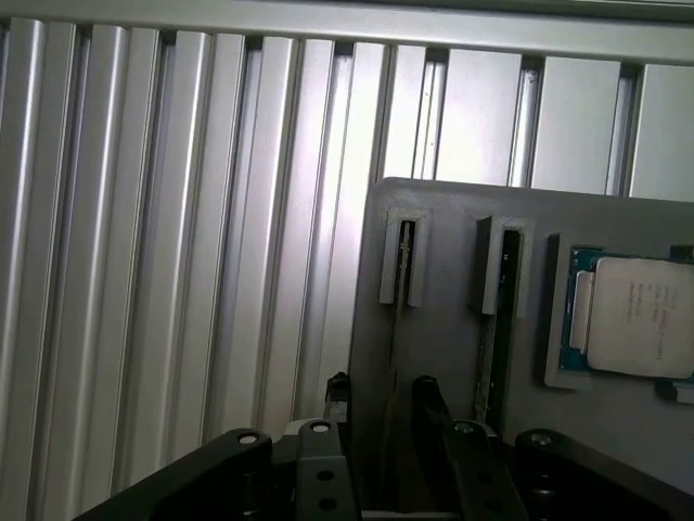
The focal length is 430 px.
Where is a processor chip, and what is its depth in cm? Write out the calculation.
Location: (642, 303)
Edges: (638, 375), (646, 260)
Apparent size = √((646 − 638)² + (375 − 260)²) = 115 px
Physical size ≈ 4.1 cm
Distance from the camera = focal length × physical size / apparent size = 430 × 4.1 / 115 = 15.3 cm
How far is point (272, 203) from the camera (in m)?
0.183
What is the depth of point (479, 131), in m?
0.176
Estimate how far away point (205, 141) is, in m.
0.186
